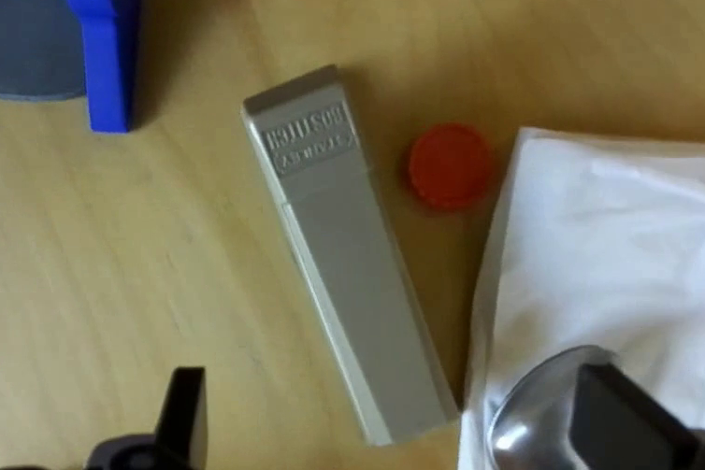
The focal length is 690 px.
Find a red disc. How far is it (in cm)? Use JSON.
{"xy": [450, 170], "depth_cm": 25.5}
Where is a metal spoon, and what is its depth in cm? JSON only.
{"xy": [533, 455], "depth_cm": 24.5}
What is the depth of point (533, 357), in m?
0.252
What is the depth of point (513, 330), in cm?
25.2
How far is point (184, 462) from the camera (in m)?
0.119
